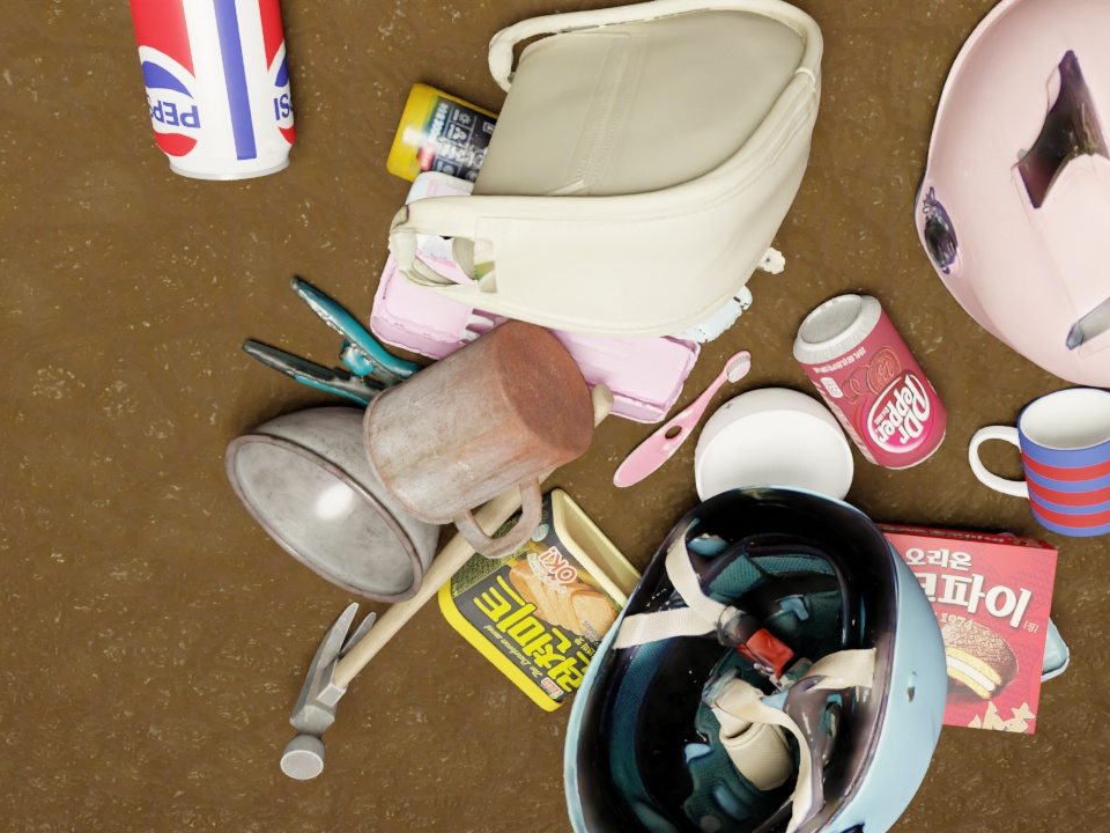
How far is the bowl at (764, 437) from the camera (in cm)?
72.4
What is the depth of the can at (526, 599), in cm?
75.6
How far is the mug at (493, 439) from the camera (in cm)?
61.8
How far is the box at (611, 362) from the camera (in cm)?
64.3
